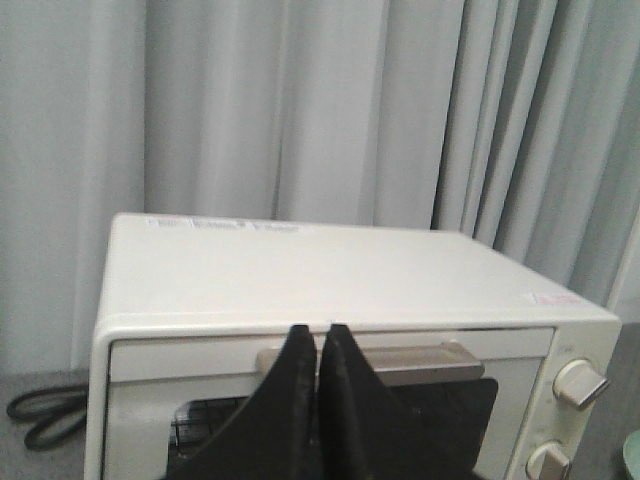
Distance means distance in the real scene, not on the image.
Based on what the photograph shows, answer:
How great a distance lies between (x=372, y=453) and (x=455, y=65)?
0.642 meters

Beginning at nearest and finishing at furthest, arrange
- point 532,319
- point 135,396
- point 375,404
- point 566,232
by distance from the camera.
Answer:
1. point 375,404
2. point 135,396
3. point 532,319
4. point 566,232

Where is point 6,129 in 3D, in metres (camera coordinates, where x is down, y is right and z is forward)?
(-0.083, -0.288, 0.456)

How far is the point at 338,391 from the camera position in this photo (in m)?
0.083

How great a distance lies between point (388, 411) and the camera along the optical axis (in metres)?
0.077

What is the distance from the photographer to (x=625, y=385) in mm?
681

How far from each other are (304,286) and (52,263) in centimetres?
30.9

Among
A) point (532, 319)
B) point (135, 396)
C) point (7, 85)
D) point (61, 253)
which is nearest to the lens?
point (135, 396)

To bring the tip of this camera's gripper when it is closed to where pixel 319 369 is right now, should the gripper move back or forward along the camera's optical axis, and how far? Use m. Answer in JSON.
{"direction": "back", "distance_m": 0.020}

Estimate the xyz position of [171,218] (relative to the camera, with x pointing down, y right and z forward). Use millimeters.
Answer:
(-1, -130, 430)

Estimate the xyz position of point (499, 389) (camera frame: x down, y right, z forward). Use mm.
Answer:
(122, 129, 358)

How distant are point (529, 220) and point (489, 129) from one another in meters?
0.163

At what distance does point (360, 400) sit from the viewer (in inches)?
3.13

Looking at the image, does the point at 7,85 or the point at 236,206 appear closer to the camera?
the point at 7,85

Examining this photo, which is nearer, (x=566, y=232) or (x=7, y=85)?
(x=7, y=85)

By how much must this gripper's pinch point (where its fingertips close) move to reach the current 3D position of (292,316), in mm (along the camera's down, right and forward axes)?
(23, -16, 168)

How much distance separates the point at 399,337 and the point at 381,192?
0.354 m

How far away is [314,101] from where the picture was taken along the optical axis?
560mm

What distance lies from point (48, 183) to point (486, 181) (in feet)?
1.821

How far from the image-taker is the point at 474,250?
0.493 metres

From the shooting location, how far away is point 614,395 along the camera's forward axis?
2.145 ft

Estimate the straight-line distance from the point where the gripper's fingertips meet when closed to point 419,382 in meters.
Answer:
0.185

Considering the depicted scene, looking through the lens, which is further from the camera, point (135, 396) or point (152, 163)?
point (152, 163)

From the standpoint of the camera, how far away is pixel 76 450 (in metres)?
0.433

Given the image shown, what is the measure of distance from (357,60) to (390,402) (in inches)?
20.66

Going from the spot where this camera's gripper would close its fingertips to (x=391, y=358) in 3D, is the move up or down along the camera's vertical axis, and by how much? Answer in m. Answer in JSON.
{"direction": "down", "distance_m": 0.047}

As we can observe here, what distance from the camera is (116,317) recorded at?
0.826ft
